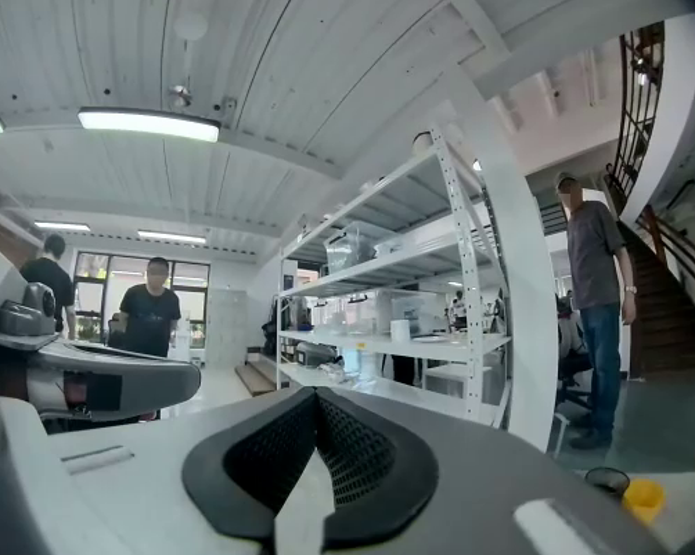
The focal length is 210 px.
<question>Distance of pixel (260, 372) relative to pixel (504, 222)? Answer in m. A rough figure will do. Just the number.</question>
<answer>3.9</answer>
<question>Measure how far pixel (362, 110) and pixel (380, 212) are from each other. Answer in m. A rough figure will do. Just the number.</question>
<answer>1.0</answer>
<question>what is distance of pixel (197, 222) to the camera
Answer in m. A rough figure will do. Just the number.</question>
<answer>2.8</answer>
